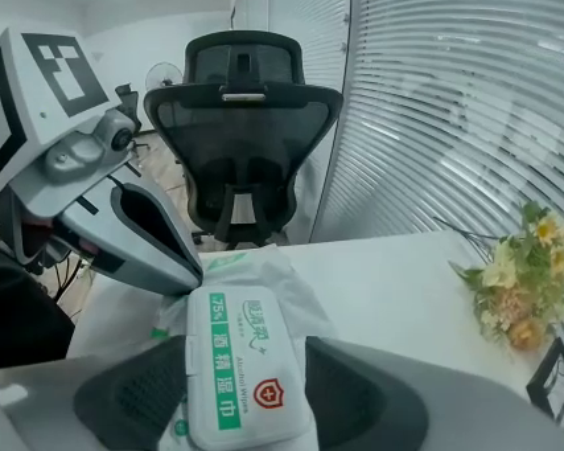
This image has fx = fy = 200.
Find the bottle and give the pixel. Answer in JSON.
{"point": null}
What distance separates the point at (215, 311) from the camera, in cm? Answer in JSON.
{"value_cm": 11.7}
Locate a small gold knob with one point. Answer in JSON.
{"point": null}
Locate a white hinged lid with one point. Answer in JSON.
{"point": [246, 392]}
